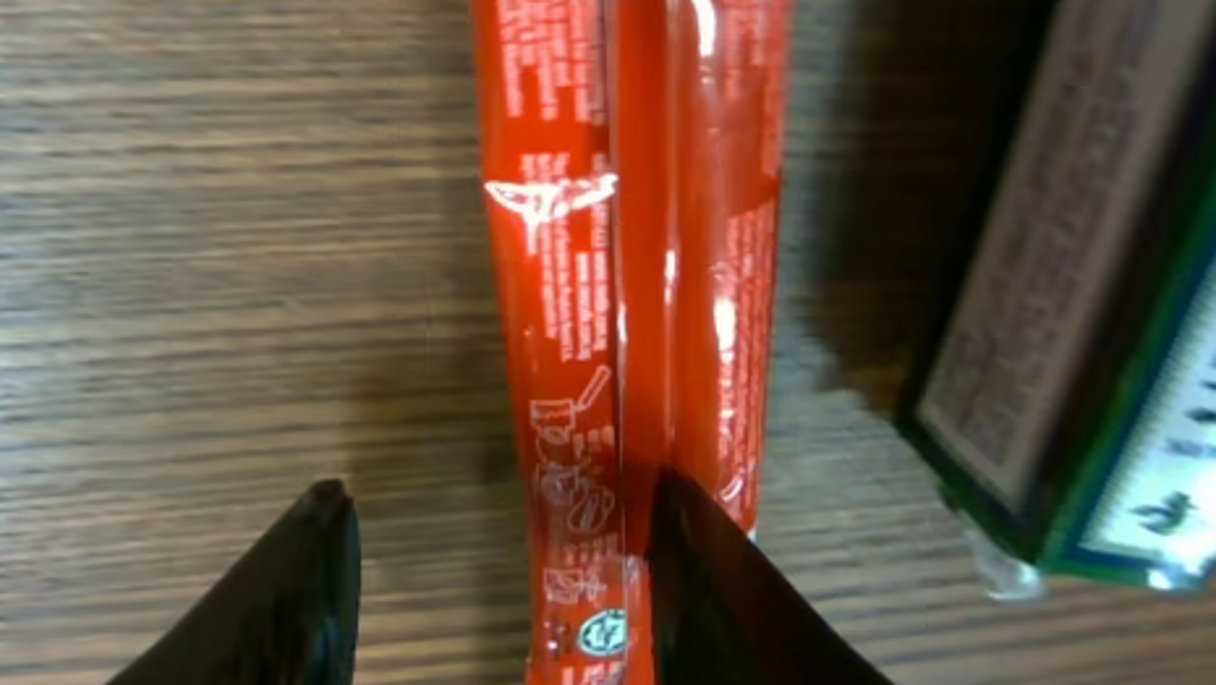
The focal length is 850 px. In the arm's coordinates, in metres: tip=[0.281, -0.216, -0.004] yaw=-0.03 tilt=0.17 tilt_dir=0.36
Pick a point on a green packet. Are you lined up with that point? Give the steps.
Green packet: pixel (1144, 210)
Spot straight below the gripper: (491, 476)
Error right in the image ≈ 0.056 m
Error up in the image ≈ 0.041 m
Image right, in the arm's axes = (cos(yaw), sin(yaw)) = (cos(-0.03), sin(-0.03)) = (1.000, -0.030)
Image up, in the arm's axes = (-sin(yaw), cos(yaw)) = (0.030, 1.000)
Move = error right · image right + error up · image up = 0.056 · (1.000, -0.030) + 0.041 · (0.030, 1.000) = (0.057, 0.039) m
Target = tip + move = (0.281, -0.216) + (0.057, 0.039) = (0.338, -0.177) m
Distance to move = √(0.057² + 0.039²) = 0.069 m
Lined up (within 0.02 m)? 0.069 ≥ 0.02, so no
